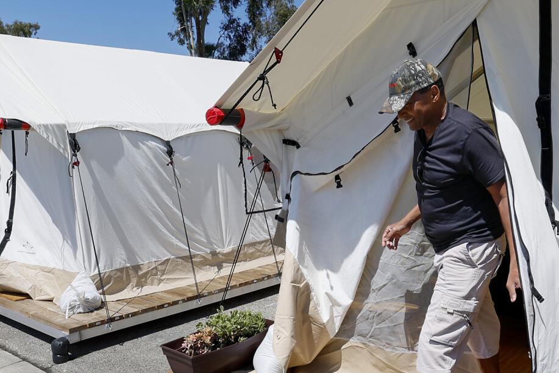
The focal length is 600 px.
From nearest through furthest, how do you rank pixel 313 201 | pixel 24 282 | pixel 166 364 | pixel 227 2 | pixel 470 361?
pixel 470 361 → pixel 313 201 → pixel 166 364 → pixel 24 282 → pixel 227 2

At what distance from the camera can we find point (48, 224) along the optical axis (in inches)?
273

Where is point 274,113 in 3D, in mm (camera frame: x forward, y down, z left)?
(4334, -519, 22)

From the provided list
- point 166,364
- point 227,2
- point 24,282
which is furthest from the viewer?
point 227,2

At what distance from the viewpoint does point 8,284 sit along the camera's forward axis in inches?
282

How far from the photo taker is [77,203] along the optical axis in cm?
646

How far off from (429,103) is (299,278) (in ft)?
5.45

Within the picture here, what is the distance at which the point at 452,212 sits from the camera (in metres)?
2.91

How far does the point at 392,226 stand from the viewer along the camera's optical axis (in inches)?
127

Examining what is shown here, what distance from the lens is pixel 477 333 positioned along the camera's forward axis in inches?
127

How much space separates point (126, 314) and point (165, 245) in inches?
47.9

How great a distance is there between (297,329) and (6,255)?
15.1ft

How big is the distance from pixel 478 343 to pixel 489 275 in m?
0.54

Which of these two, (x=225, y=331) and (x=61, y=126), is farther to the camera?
(x=61, y=126)

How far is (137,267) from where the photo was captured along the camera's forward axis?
6.93 meters

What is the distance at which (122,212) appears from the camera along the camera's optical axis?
6817 millimetres

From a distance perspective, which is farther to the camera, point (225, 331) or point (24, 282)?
point (24, 282)

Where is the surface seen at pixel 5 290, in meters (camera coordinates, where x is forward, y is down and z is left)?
(7.33, 1.23, 3.18)

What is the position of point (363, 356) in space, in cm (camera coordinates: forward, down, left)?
(398, 115, -57)

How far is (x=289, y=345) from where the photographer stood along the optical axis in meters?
4.00

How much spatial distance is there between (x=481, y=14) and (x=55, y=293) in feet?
17.8

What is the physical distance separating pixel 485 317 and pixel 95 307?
4.30 meters

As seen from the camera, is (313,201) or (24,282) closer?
(313,201)
